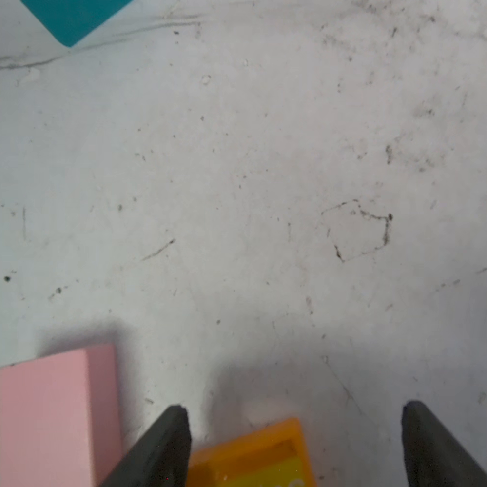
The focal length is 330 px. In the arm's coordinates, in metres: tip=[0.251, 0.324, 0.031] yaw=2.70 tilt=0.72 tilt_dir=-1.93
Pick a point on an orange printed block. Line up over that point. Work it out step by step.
Orange printed block: pixel (251, 481)
Going straight down, the gripper lands at: (292, 407)
Offset right in the image ≈ -0.009 m
Offset up in the image ≈ -0.013 m
Image right, in the arm's axes = (cos(yaw), sin(yaw)) = (cos(2.70), sin(2.70)) = (-0.904, 0.427)
Image up, in the arm's axes = (-sin(yaw), cos(yaw)) = (-0.427, -0.904)
Move = offset right * image right + offset up * image up = -0.009 * (-0.904, 0.427) + (-0.013) * (-0.427, -0.904) = (0.014, 0.008) m
Goal = tip + move = (0.251, 0.324) + (0.014, 0.008) = (0.265, 0.332) m
Distance to move = sqrt(0.014^2 + 0.008^2) = 0.016 m
Lined up before moving (within 0.02 m)? 0.016 < 0.02, so yes
